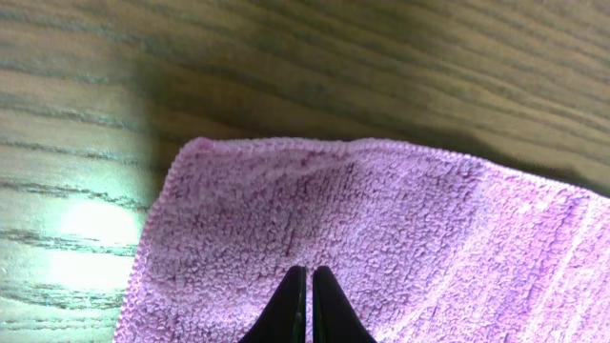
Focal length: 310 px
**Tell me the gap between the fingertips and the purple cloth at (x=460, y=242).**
7.4 cm

